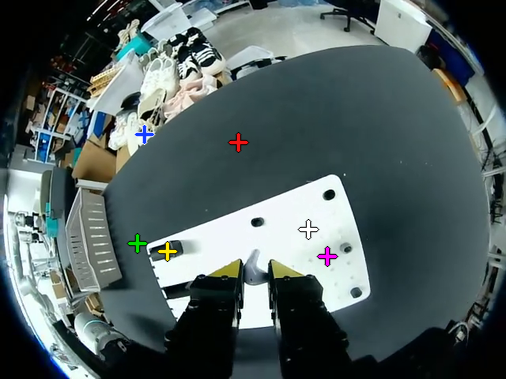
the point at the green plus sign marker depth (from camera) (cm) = 24.6
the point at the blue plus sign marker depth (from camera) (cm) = 51.2
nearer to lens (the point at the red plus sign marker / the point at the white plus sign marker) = point at the white plus sign marker
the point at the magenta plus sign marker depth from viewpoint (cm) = 16.1
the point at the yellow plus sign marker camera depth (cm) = 18.8
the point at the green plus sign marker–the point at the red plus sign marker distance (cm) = 25.6
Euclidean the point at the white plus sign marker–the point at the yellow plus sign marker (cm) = 17.7
